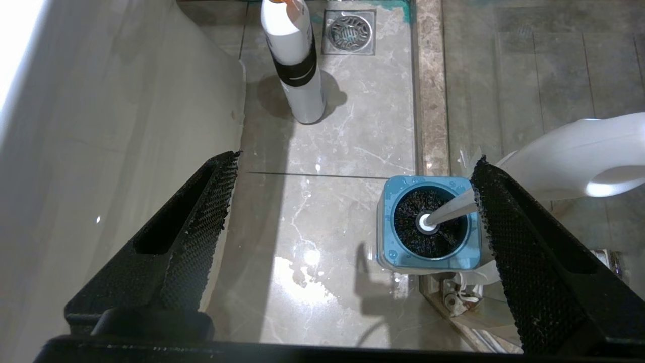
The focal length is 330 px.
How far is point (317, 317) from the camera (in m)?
0.499
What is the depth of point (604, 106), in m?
0.522
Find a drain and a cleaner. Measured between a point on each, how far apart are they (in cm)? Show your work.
Drain: at (348, 31), depth ≈ 63.0 cm
Cleaner: at (295, 60), depth ≈ 40.1 cm
Offset across the image ≈ 16.6 cm
Depth offset = 63.0 - 40.1 = 22.9 cm
Distance = sqrt(offset across the image^2 + depth offset^2) = sqrt(16.6^2 + 22.9^2) = 28.3 cm
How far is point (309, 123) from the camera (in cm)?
57.8
